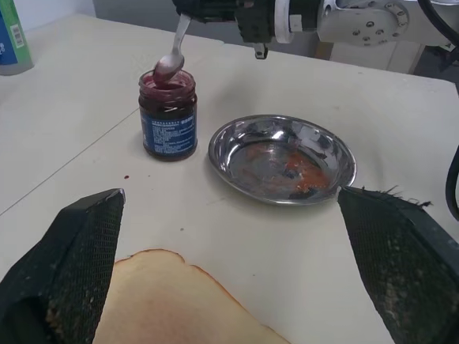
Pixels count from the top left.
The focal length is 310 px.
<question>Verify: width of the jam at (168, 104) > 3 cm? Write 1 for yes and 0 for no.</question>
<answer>1</answer>
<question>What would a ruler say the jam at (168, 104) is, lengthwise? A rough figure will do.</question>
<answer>8 cm</answer>
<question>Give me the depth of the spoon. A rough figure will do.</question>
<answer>28 cm</answer>
